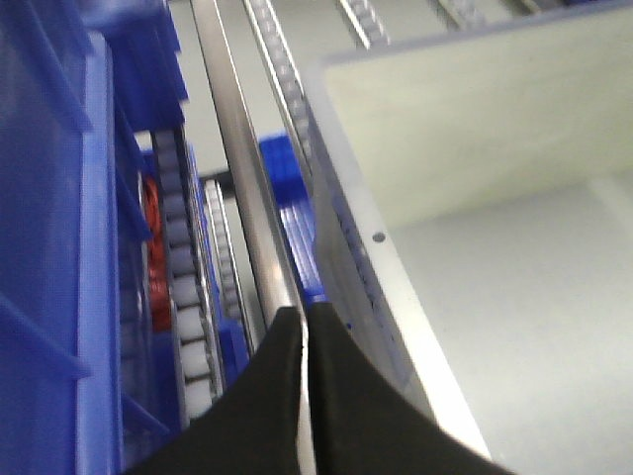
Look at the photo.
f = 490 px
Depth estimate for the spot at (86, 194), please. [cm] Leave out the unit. 28.6
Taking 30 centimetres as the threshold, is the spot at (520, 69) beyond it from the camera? yes
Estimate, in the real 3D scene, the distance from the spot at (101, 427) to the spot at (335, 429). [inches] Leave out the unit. 7.3
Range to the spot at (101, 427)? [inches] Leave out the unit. 8.5
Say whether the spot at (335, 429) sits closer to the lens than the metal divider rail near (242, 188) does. yes
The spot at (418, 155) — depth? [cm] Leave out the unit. 40.4
